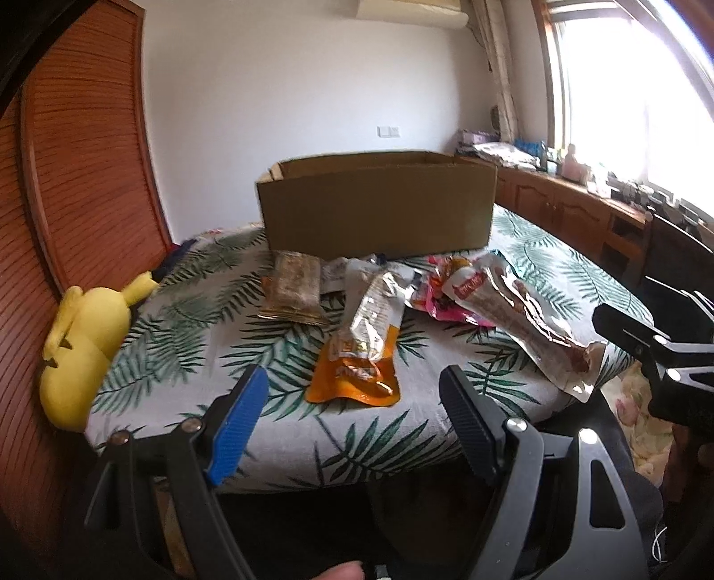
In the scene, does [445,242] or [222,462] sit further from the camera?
[445,242]

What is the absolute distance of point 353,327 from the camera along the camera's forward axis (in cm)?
21.2

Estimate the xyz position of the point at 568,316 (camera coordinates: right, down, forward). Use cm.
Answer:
(23.0, 2.2, 22.9)

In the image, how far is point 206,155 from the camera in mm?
1707

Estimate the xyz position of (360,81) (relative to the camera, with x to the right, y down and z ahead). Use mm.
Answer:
(46, -1633, 1618)

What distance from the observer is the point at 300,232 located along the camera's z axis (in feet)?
1.010

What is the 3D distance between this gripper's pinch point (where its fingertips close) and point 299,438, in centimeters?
6.9

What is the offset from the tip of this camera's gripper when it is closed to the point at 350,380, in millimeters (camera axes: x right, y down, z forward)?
(-3, 25, 57)

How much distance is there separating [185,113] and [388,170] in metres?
2.199

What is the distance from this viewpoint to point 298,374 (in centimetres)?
20.7

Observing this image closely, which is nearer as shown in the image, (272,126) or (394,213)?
(394,213)

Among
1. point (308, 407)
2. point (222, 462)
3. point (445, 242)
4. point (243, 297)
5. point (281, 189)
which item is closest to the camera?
point (222, 462)

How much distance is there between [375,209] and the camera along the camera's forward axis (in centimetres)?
30.7

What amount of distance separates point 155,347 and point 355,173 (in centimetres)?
28.9

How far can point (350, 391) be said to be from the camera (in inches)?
7.03

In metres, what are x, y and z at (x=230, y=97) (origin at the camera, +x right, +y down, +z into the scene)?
(-0.936, -1.492, 1.495)

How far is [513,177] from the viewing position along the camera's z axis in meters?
1.425

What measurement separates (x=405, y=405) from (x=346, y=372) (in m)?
0.048

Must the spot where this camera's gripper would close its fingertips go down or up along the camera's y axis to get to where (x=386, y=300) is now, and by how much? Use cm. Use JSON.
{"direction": "up", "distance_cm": 3.1}

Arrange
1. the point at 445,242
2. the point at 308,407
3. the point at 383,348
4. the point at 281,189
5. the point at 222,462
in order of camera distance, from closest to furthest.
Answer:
the point at 222,462, the point at 308,407, the point at 383,348, the point at 281,189, the point at 445,242

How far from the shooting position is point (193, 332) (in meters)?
0.255

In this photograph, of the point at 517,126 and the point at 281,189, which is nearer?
the point at 281,189

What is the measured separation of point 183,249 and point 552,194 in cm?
189.8

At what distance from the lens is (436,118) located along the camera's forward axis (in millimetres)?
1855

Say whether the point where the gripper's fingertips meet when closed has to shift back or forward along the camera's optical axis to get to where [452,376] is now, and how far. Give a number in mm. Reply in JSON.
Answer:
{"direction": "back", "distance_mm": 28}

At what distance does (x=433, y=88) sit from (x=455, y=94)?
0.213 meters

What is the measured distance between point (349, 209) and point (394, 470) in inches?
10.35
